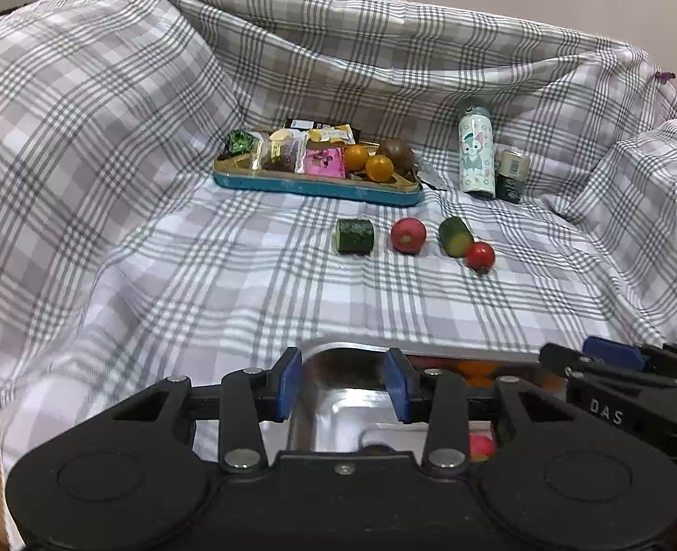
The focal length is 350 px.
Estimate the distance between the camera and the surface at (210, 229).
approximately 37 centimetres

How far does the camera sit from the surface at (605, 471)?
approximately 4 centimetres

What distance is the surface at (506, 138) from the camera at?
approximately 58 centimetres

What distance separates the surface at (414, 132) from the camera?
approximately 63 centimetres

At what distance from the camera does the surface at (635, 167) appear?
approximately 40 centimetres

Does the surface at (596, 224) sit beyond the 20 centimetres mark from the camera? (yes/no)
yes

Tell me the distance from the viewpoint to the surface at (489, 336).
approximately 29 centimetres

